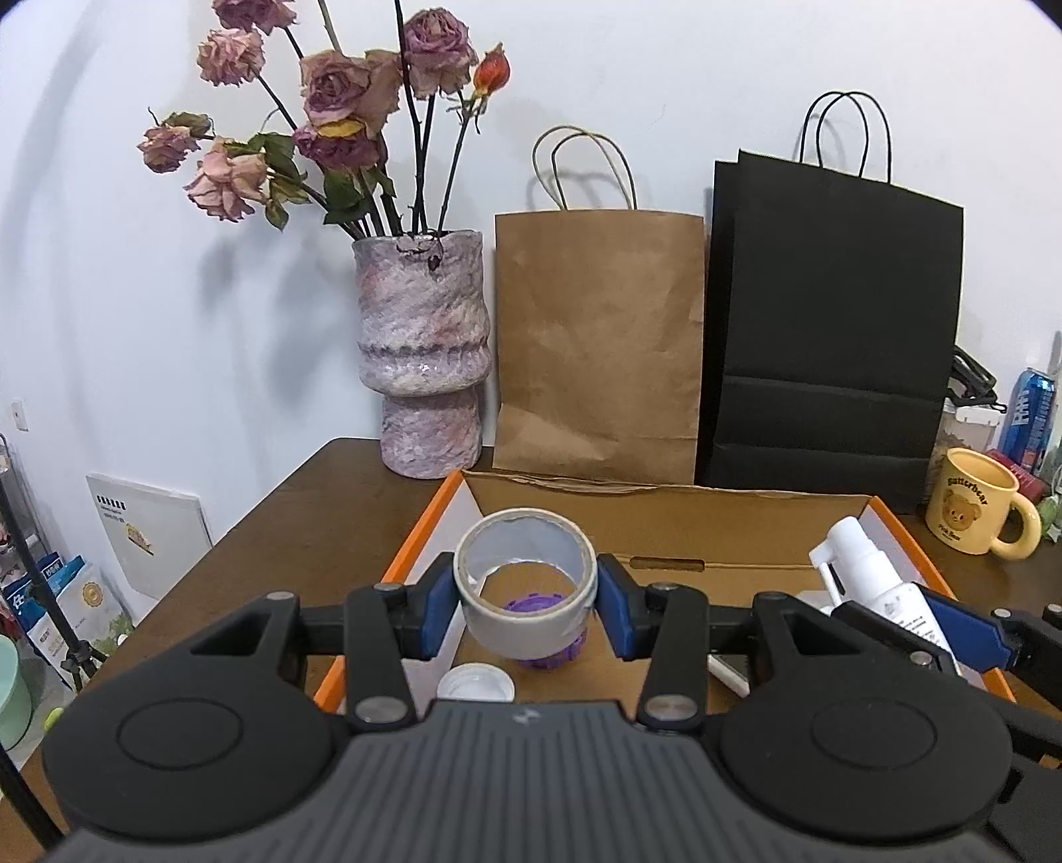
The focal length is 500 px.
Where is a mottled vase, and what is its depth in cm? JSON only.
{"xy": [425, 322], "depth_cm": 42.4}
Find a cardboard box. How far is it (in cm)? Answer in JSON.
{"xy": [731, 546], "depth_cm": 35.9}
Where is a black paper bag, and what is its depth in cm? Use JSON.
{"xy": [831, 310], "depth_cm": 37.2}
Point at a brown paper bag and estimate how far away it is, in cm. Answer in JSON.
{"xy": [599, 292], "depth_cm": 45.2}
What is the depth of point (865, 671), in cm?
5.9
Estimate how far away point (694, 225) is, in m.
0.421
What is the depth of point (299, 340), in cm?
58.9
